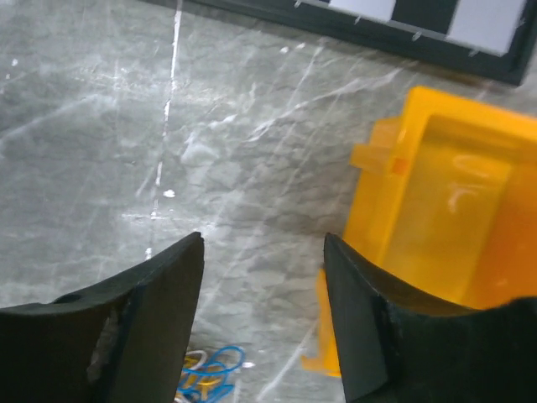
Q: How far does the hand need to go straight ahead to be even with the yellow bin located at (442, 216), in cm? No need to be exact.
A: 6 centimetres
Q: Relative to the gripper, how far over to the left or right is the yellow bin?
(A) left 12 centimetres
(B) right 12 centimetres
A: B
